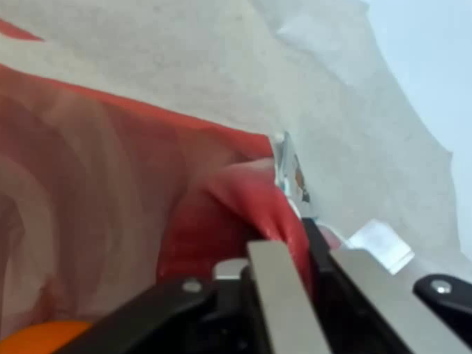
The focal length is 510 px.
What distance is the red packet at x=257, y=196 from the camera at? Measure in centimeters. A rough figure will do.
15 cm.
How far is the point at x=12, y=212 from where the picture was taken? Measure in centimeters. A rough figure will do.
20 cm.
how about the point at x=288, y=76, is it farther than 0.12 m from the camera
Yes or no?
Yes.
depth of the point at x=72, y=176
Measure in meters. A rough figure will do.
0.20 m.
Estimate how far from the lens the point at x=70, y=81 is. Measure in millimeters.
193 mm.
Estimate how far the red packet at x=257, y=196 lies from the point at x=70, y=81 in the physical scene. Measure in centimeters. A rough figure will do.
9 cm.
